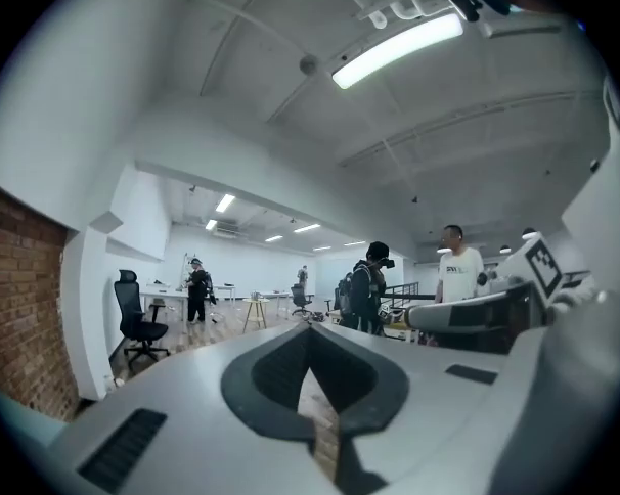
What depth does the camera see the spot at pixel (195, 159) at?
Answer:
1163 millimeters
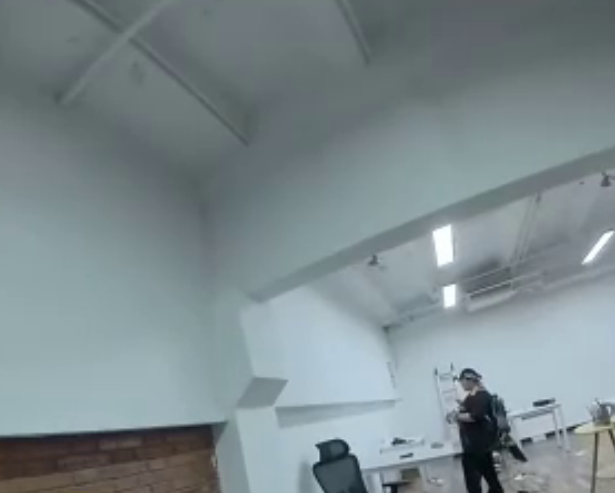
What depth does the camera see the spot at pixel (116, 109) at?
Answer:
1763 millimeters
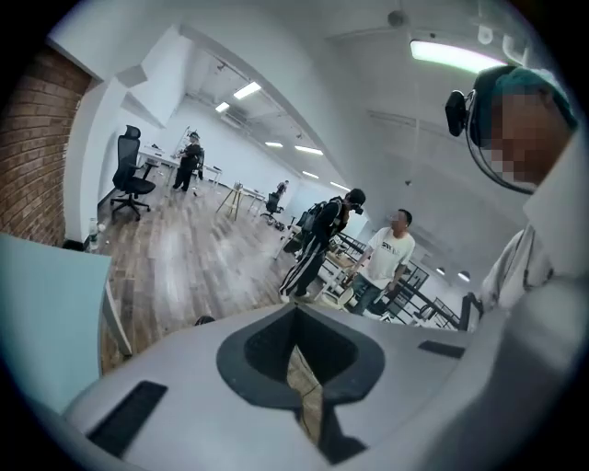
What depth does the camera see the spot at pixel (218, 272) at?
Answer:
1576 millimeters
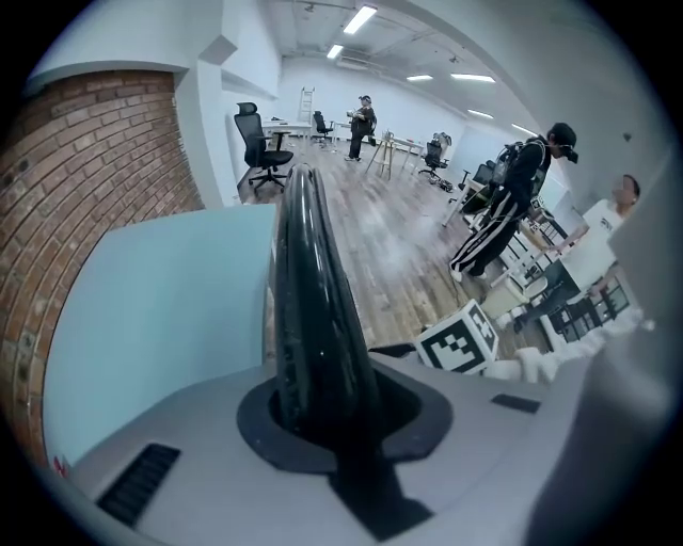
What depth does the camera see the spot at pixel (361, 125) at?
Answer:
2923 millimeters
